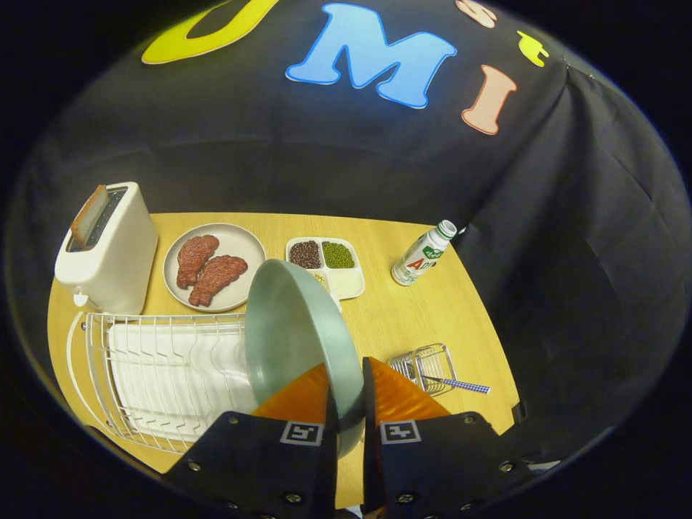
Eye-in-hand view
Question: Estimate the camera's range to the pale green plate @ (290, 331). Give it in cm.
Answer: Approximately 20.6 cm.

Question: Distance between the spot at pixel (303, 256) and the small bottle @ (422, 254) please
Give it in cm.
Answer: Approximately 23.6 cm.

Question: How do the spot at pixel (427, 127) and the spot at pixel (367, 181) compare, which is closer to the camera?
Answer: The spot at pixel (427, 127).

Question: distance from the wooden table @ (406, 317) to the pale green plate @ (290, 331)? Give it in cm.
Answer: Approximately 32.9 cm.

